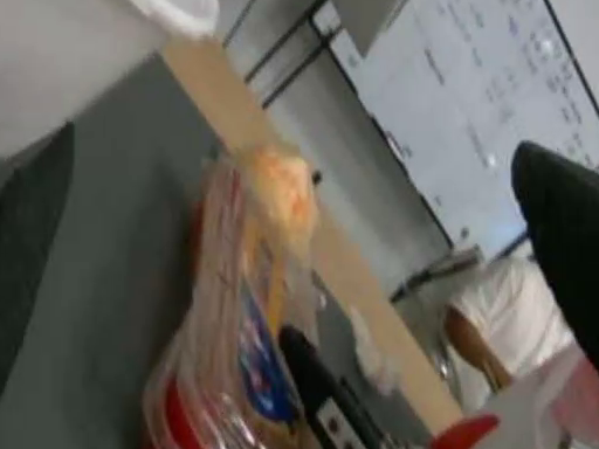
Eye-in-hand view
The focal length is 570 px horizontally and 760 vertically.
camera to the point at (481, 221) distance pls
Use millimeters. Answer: I'd estimate 3393 mm.
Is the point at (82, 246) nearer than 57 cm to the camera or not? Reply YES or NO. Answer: YES
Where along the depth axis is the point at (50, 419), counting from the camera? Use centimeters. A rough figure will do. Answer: It's about 17 cm away.
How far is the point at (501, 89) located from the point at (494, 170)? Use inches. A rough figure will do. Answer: It comes to 14 in.
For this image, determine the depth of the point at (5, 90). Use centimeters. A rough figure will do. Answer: Close to 16 cm.
